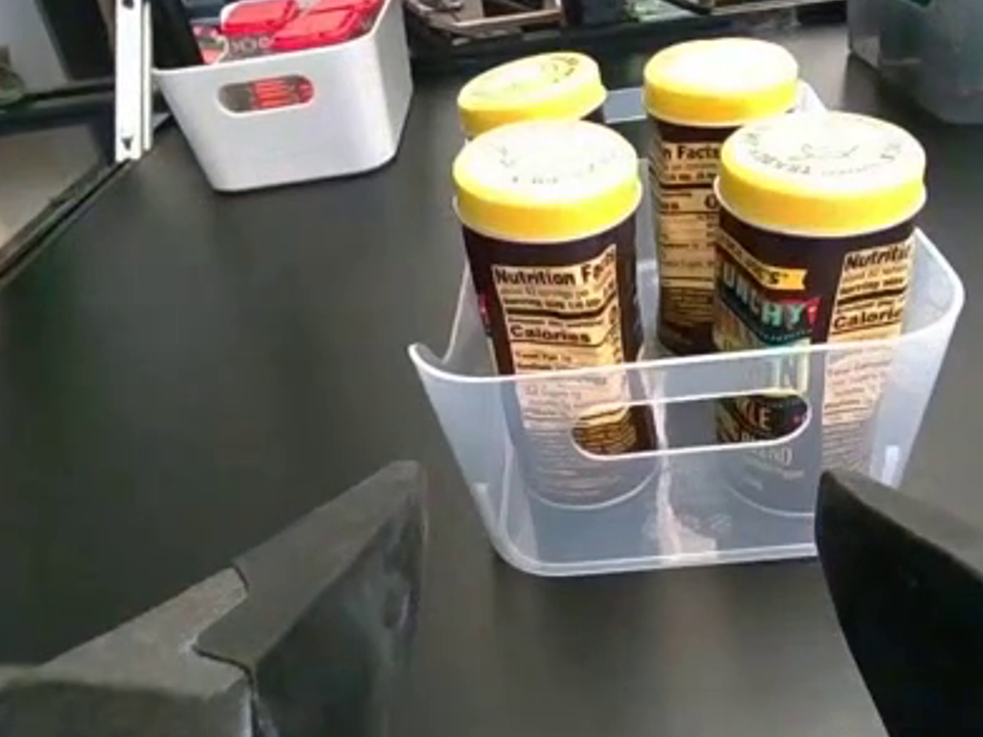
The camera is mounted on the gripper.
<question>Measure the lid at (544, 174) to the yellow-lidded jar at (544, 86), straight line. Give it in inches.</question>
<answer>~2.9 in.</answer>
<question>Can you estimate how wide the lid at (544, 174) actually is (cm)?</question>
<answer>~4.9 cm.</answer>
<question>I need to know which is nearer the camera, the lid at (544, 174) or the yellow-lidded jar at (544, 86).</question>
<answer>The lid.</answer>
